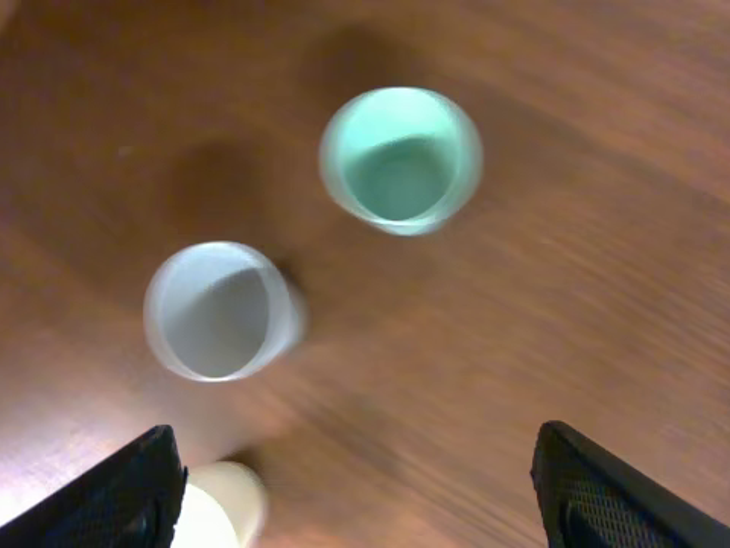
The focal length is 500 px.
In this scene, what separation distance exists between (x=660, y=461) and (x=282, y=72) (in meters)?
0.376

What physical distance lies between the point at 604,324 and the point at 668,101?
15.9 centimetres

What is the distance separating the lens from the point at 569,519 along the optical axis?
0.083 m

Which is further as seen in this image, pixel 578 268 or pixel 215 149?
pixel 215 149

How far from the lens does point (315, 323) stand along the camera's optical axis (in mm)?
350

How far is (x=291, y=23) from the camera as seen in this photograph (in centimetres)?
38.5

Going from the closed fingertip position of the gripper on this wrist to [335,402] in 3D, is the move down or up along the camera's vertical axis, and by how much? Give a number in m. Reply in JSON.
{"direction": "down", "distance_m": 0.055}

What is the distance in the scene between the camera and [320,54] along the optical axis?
37.8 cm

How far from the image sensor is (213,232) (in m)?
0.372

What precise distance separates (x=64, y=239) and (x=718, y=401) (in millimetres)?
479

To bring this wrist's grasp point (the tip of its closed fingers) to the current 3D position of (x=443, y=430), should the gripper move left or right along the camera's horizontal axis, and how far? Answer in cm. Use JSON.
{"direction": "right", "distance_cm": 5.3}

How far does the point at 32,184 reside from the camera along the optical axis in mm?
402

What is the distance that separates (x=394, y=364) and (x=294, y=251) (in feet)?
0.354

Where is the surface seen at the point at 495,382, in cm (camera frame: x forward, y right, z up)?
(32.6, 8.6, -7.2)

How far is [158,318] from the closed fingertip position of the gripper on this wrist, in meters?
0.218

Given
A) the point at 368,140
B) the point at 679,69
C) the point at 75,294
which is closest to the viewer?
the point at 368,140

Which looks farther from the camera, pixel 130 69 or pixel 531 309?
pixel 130 69

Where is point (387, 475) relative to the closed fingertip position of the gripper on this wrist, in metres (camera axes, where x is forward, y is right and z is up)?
(0.233, 0.016, -0.101)

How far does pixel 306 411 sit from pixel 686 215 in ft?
0.936

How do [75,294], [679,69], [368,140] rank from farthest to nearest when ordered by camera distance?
[75,294], [679,69], [368,140]

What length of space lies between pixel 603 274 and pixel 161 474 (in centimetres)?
30.8

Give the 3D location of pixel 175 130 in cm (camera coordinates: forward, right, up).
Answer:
(38.9, -15.0, 11.4)

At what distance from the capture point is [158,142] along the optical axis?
390mm

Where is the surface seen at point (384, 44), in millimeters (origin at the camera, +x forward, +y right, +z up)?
(371, 14, 172)

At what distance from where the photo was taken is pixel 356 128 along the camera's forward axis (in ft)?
0.948

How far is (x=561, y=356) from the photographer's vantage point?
321 mm

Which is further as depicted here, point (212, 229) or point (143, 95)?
point (143, 95)
